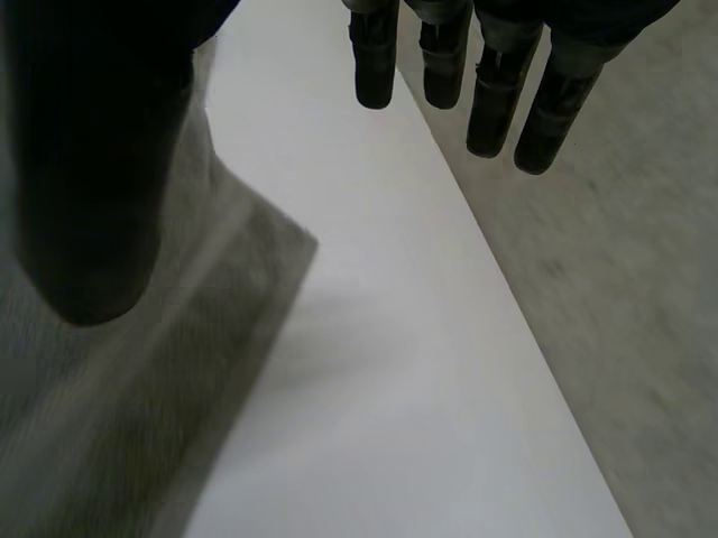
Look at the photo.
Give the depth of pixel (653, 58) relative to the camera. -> Close to 540 mm.
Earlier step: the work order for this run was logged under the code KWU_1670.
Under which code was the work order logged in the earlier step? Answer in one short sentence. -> The work order was logged under the code KWU_1670.
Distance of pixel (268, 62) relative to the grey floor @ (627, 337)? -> Roughly 569 mm in a straight line.
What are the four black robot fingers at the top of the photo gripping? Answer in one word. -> Nothing
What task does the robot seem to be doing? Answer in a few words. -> Possibly handling or folding a cloth
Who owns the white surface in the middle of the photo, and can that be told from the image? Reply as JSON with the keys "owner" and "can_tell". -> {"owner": null, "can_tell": false}
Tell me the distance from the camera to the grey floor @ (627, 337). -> It's 566 mm away.
